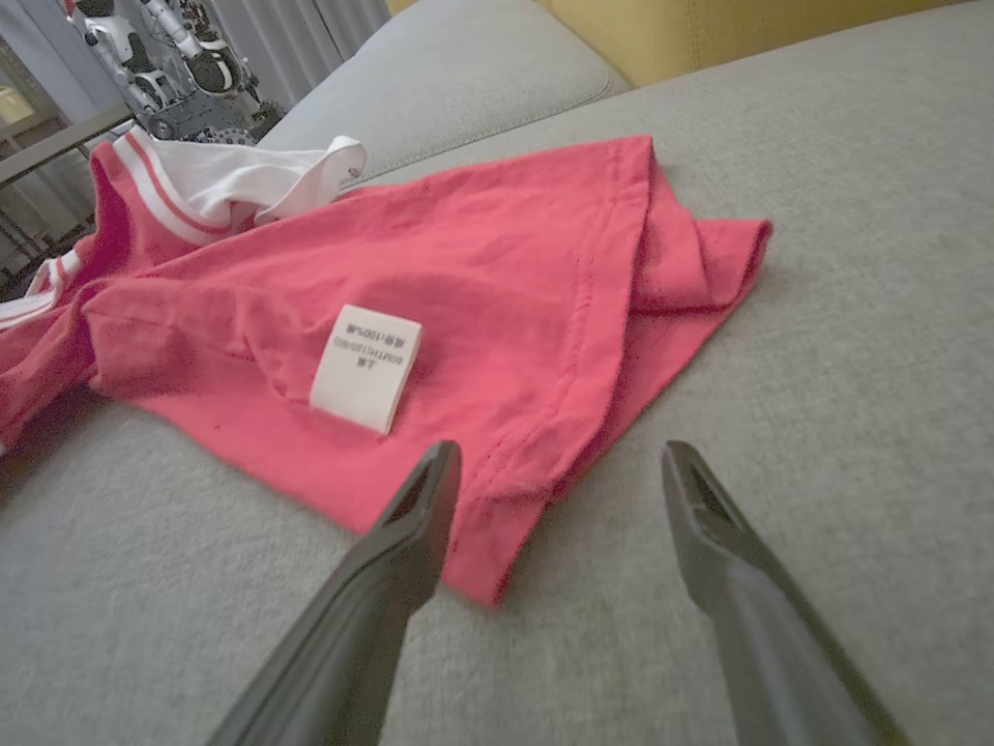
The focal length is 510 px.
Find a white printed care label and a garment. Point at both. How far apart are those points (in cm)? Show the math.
White printed care label: pixel (371, 350), depth: about 14.2 cm
Garment: pixel (564, 281), depth: about 14.9 cm
Gap across the image: about 5.8 cm
Depth gap = 14.9 - 14.2 = 0.7 cm
Straight-line distance = sqrt(gap across the image^2 + depth gap^2) = sqrt(5.8^2 + 0.7^2) = 5.8 cm
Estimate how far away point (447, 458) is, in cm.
10.1
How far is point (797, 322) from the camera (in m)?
0.136
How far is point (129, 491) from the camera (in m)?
0.165
